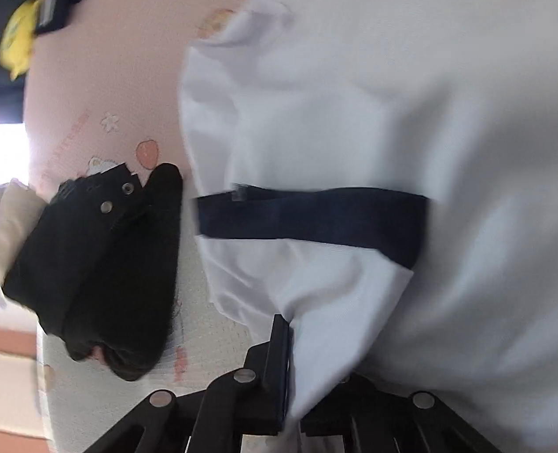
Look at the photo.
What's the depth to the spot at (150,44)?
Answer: About 31.7 cm
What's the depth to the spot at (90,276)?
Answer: About 21.4 cm
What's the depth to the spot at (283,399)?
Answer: About 6.8 cm
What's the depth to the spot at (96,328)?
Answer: About 21.1 cm
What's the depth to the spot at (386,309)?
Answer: About 7.6 cm
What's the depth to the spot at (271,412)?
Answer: About 6.2 cm
